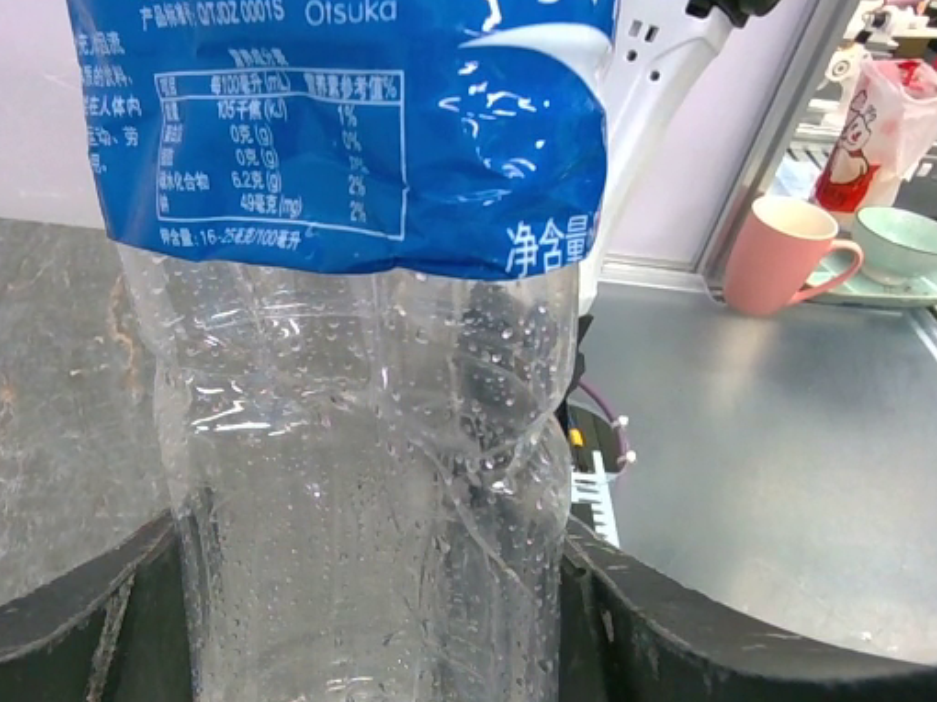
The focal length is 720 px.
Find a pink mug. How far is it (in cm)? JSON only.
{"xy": [789, 234], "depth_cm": 68.8}
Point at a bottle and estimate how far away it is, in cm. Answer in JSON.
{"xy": [362, 445], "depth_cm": 9.6}
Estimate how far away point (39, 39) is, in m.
0.694
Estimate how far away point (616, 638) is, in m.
0.089
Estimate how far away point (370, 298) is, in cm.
8.5
